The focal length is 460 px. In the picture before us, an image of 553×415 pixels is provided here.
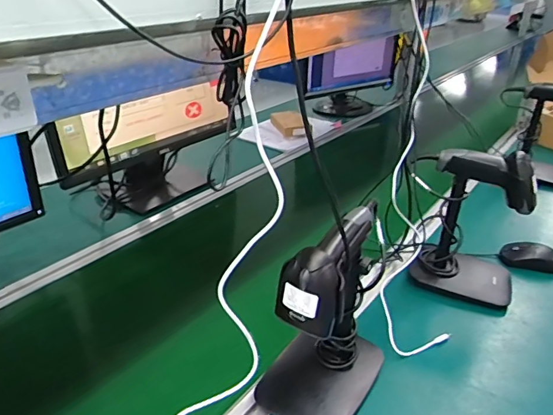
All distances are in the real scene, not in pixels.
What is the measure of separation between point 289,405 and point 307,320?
0.533ft

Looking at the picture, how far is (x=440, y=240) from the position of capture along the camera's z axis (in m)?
0.82

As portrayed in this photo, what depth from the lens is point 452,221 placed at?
0.78 metres

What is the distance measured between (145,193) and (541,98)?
100.2 centimetres

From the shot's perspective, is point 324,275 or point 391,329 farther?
point 391,329

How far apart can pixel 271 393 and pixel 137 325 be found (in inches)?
22.10

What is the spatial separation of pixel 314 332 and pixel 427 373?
249 mm

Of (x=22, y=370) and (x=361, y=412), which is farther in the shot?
(x=22, y=370)

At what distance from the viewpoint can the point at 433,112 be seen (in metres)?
1.48

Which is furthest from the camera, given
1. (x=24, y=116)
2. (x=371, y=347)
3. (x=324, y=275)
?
(x=371, y=347)

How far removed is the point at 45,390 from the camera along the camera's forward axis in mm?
958

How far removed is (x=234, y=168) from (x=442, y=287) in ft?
1.94

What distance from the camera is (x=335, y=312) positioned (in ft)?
1.54

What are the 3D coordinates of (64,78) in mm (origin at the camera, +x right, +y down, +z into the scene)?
(-201, -123, 445)

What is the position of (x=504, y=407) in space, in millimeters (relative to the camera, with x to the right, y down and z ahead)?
(295, 258, 588)

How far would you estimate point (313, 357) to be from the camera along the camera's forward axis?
0.62m

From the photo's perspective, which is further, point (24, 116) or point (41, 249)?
point (41, 249)

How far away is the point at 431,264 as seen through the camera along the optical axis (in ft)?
2.62

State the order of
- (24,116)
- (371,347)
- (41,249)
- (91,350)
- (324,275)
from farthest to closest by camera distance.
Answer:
(91,350) → (41,249) → (371,347) → (324,275) → (24,116)

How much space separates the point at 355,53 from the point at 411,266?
1.14 meters

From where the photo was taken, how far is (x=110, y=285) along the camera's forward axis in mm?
1027

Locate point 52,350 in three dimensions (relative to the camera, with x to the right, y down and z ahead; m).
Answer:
(-0.462, 0.294, 0.969)

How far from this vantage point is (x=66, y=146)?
2.867 ft
